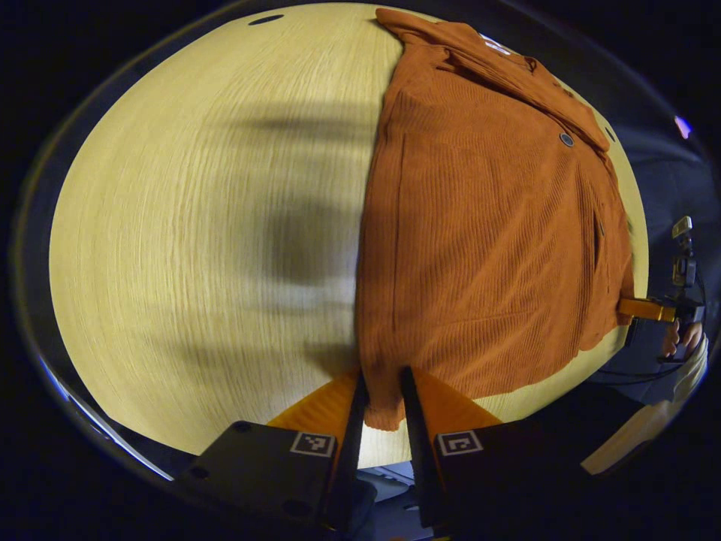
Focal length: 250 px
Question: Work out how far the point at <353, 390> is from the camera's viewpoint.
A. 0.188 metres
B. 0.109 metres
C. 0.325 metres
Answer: B

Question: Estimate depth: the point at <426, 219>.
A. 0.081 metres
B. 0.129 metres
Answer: B

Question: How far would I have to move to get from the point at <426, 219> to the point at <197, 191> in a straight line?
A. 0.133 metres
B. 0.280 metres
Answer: A

